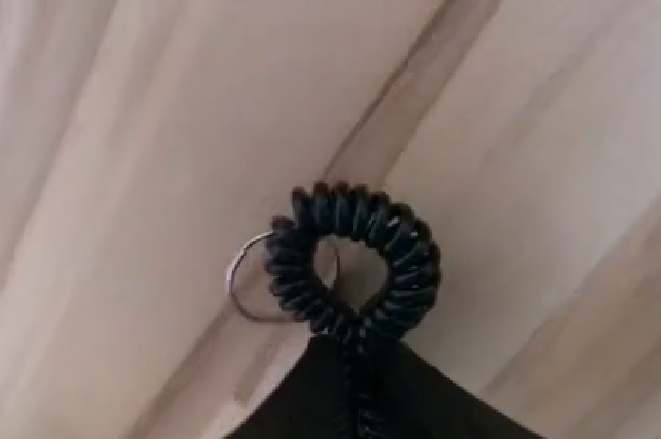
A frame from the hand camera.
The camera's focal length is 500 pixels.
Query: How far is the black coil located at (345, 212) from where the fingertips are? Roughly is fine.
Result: 4 centimetres
